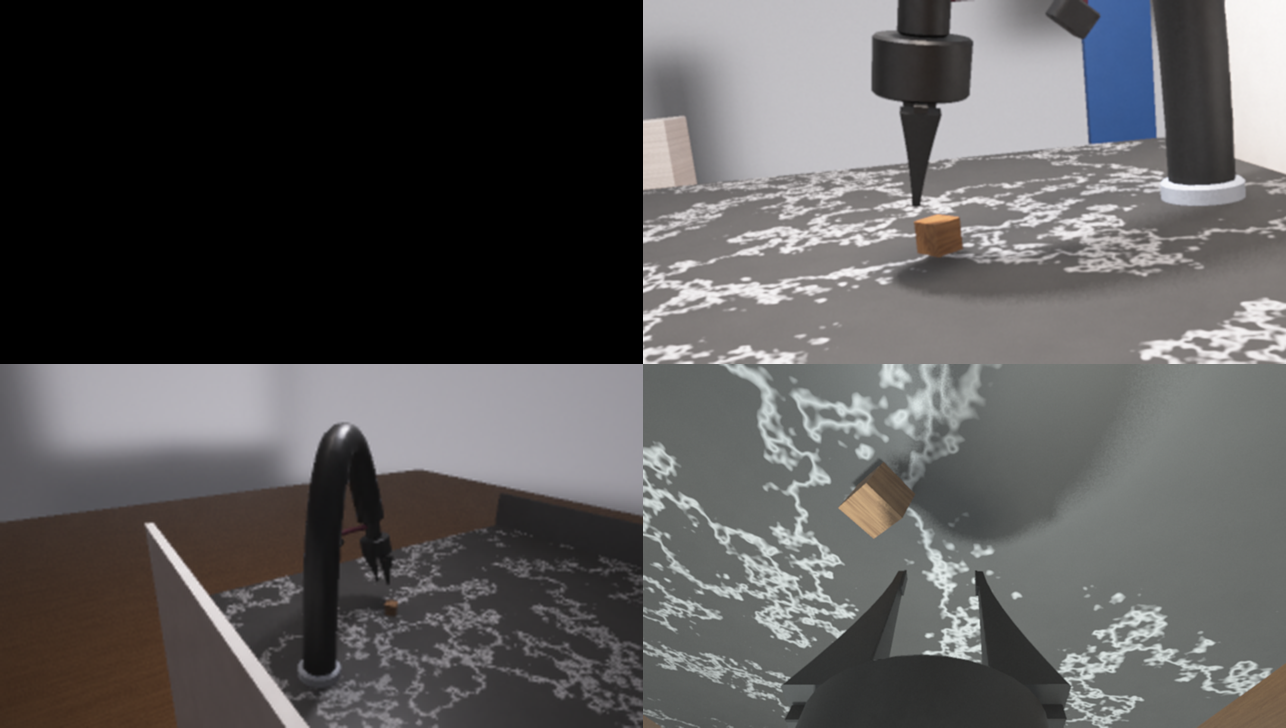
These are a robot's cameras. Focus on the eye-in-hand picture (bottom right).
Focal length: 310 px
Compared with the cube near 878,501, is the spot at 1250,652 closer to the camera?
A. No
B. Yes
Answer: A
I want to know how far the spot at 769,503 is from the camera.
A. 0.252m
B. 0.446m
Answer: A
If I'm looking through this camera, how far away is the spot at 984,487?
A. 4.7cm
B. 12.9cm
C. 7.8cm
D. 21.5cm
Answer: D
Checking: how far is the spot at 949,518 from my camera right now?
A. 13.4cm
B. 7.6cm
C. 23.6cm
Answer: C
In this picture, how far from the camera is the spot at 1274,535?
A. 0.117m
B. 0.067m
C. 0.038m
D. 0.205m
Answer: D
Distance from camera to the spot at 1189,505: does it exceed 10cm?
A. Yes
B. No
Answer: A
